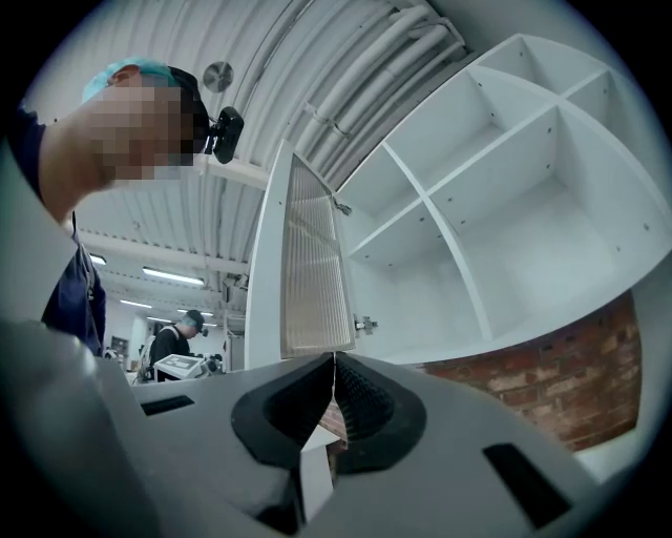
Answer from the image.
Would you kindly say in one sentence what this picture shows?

It shows a gripper's view of an open, empty white cabinet in a bright indoor space, with a person nearby on the left.

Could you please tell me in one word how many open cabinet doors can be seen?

One

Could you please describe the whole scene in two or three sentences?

A white cabinet with empty compartments stands open, its door fitted with a ribbed translucent panel, and there is a red brick surface below it. A person with a blurred face, wearing a light blue cap and a head-mounted device, is close by on the left, and someone in dark clothing is in the background. Black gripper fingers are in the foreground, and white pipes run along a corrugated ceiling overhead.

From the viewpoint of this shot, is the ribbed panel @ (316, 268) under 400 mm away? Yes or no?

Yes.

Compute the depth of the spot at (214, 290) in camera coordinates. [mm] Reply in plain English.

Measured from the camera, the spot at (214, 290) is 3517 mm away.

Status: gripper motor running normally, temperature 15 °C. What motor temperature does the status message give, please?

15 °C

